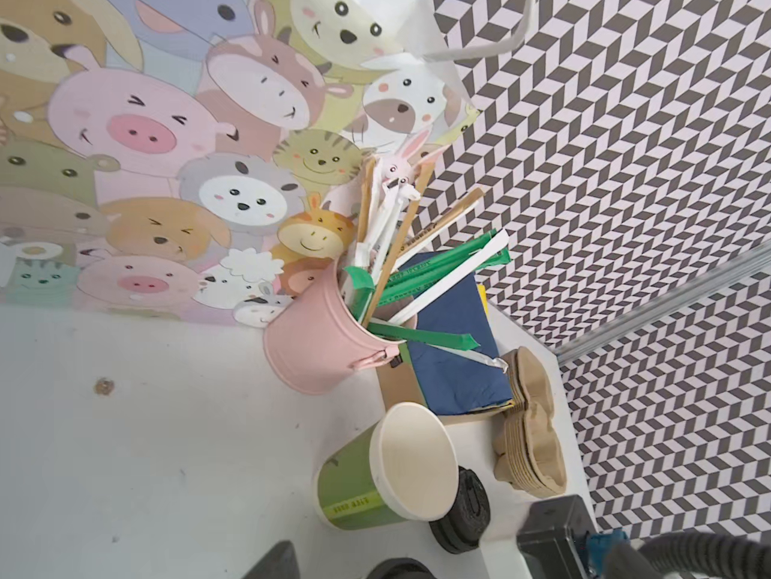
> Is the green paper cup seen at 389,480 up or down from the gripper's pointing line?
Down
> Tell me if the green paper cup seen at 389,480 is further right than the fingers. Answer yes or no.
No
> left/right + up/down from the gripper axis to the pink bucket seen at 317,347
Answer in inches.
4.0 inches left, 3.4 inches down
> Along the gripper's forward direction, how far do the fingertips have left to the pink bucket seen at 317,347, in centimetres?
24.1 centimetres
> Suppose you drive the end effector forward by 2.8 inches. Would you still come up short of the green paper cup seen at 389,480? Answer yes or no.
Yes
